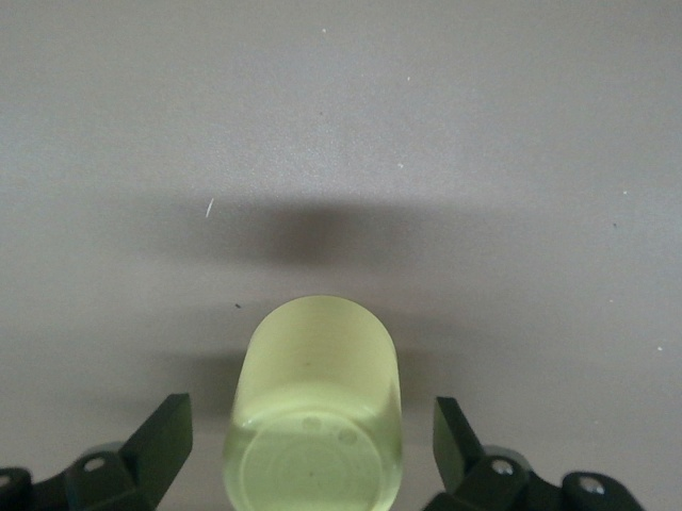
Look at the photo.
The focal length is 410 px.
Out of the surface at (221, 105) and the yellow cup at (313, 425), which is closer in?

The yellow cup at (313, 425)

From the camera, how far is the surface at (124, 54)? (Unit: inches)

~7.3 in

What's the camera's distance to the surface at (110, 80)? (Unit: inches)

~7.4 in

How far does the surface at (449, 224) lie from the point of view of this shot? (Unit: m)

~0.198 m

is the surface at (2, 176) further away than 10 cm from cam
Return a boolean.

True

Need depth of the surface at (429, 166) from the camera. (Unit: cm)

~19.5 cm

